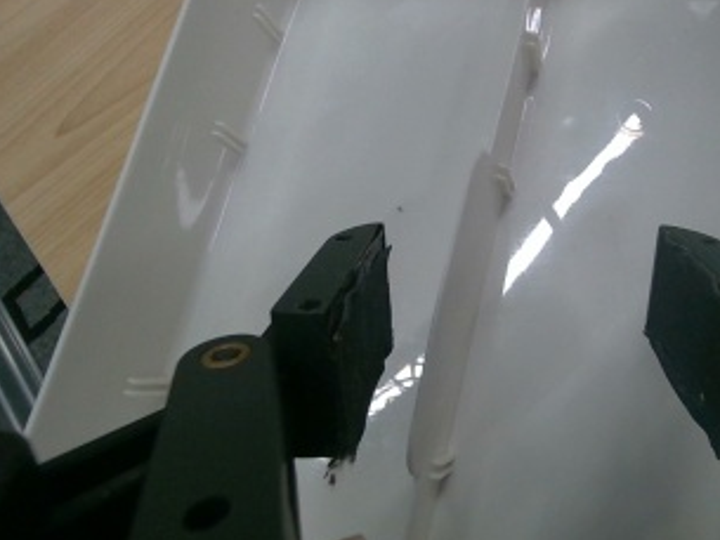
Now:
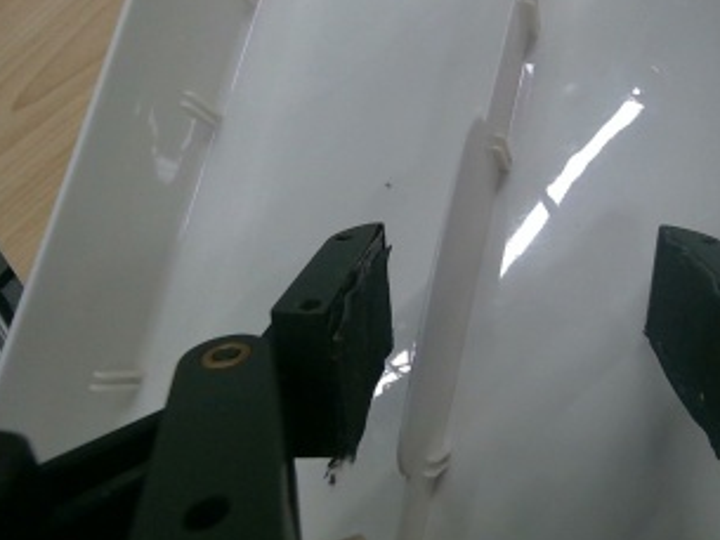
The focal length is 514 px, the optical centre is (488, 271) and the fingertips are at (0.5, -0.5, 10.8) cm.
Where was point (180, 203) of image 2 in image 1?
[209, 222]
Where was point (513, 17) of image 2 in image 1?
[516, 57]
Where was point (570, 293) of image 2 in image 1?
[568, 309]
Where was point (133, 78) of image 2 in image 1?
[172, 111]
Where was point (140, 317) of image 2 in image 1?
[170, 326]
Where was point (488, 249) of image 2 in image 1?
[491, 271]
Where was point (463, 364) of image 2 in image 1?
[469, 374]
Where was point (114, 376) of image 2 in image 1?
[146, 382]
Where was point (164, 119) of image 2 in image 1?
[196, 146]
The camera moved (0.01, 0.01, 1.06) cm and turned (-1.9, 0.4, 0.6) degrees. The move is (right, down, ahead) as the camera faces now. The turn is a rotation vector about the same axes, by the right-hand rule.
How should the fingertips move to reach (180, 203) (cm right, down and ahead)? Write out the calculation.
In image 1: (209, 222)
Lens distortion: small
With the camera's turn undone = (209, 222) rotated by (1.9, -0.4, -0.6) degrees = (203, 207)
Parallax in x = 203 − 180 = 23 px
Pixels from centre = 203 − 488 = -285 px
Depth = (focal length × move right − pixels from centre × move ahead) / parallax = (514 × 0.01 − (-285) × 1.06) / 23 = (5.14 − (-302.1)) / 23 = 307.24 / 23 = 13.4 cm
Right of the camera = (x − centre x) × depth / focal length = (180 − 488) × 13.4 / 514 = -8.0 cm
Down from the camera = (y − centre y) × depth / focal length = (203 − 271) × 13.4 / 514 = -1.8 cm
From the fingertips = (right, down, depth) − fingertips = (-8.0, -1.8, 13.4) − (0.5, -0.5, 10.8) = (-8.5, -1.3, 2.6) cm
Would the fingertips close on that exact spot? no
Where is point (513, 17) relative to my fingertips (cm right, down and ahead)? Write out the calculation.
In image 1: (516, 57)
Lens distortion: small
With the camera's turn undone = (516, 57) rotated by (1.9, -0.4, -0.6) degrees = (510, 37)
Parallax in y = 37 − 17 = 20 px
Pixels from centre = 37 − 271 = -234 px
Depth = (focal length × move down − pixels from centre × move ahead) / parallax = (514 × 0.01 − (-234) × 1.06) / 20 = (5.14 − (-248.04)) / 20 = 253.18 / 20 = 12.7 cm
Right of the camera = (x − centre x) × depth / focal length = (513 − 488) × 12.7 / 514 = 0.6 cm
Down from the camera = (y − centre y) × depth / focal length = (17 − 271) × 12.7 / 514 = -6.3 cm
From the fingertips = (right, down, depth) − fingertips = (0.6, -6.3, 12.7) − (0.5, -0.5, 10.8) = (0.1, -5.8, 1.9) cm
Would the fingertips close on that exact spot? no
